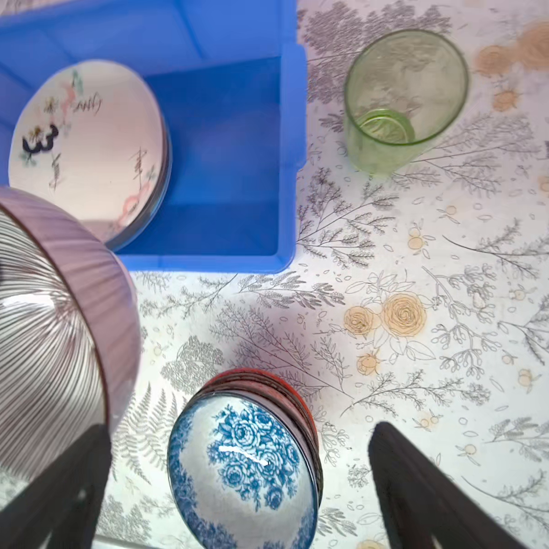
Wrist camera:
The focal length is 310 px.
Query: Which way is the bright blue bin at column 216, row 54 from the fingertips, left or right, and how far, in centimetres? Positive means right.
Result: -2.2
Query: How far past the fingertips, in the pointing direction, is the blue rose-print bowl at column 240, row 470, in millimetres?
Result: 101
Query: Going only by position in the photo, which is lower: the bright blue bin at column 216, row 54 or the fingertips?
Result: the fingertips
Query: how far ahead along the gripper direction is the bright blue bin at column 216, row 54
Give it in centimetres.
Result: 33.8
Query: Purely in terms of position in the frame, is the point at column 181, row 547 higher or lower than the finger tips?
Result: lower
